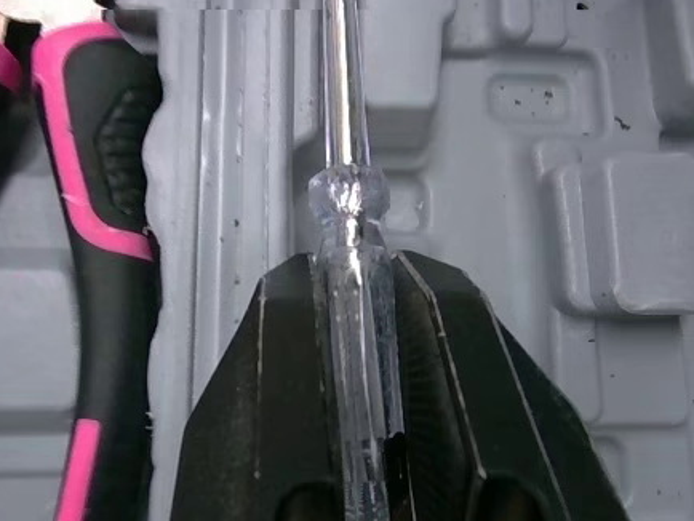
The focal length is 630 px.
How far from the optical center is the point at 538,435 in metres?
0.062

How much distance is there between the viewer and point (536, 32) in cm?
12.9

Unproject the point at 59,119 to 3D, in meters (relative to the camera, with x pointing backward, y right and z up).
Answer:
(-0.103, -0.048, 0.024)

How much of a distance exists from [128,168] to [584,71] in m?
0.093

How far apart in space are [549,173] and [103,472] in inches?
3.79

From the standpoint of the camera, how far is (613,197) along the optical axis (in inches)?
4.69

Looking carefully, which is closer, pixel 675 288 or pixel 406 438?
pixel 406 438

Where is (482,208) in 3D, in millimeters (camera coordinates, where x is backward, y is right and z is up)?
(-122, 26, 10)

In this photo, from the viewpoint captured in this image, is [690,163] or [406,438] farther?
[690,163]

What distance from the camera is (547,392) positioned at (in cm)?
6.7

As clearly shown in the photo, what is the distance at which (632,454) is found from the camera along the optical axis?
118mm

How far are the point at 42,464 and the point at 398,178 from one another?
0.083 meters

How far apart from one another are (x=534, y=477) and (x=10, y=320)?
0.096 meters

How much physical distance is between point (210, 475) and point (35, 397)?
0.068 meters

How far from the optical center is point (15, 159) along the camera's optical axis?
120mm

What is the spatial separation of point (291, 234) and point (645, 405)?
0.241ft

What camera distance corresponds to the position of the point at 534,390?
0.067m

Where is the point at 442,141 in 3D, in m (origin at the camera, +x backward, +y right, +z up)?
(-0.124, 0.019, 0.024)

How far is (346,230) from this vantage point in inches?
3.69

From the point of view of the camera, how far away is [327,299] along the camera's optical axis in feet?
0.288
